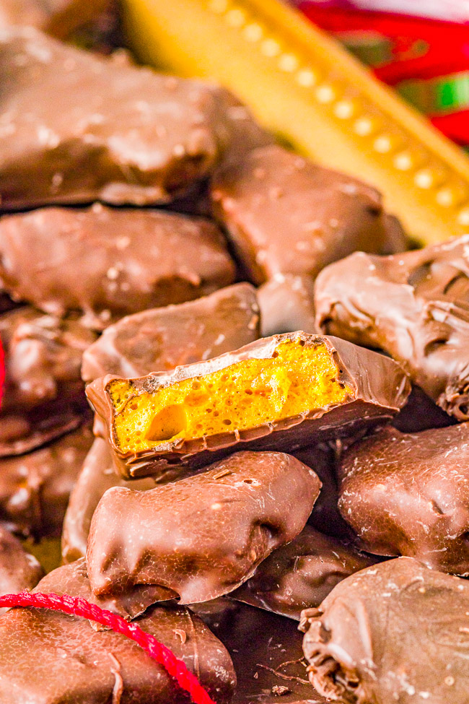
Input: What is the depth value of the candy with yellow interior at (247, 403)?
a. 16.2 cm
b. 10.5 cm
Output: a
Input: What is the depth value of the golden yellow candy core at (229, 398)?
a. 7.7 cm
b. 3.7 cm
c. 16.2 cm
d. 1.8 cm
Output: c
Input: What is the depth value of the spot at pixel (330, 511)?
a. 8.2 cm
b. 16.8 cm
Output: b
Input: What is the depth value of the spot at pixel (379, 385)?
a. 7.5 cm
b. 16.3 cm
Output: b
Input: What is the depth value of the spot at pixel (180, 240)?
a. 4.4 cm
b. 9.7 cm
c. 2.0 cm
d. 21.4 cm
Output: d
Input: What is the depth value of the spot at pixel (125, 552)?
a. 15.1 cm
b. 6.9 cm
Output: a
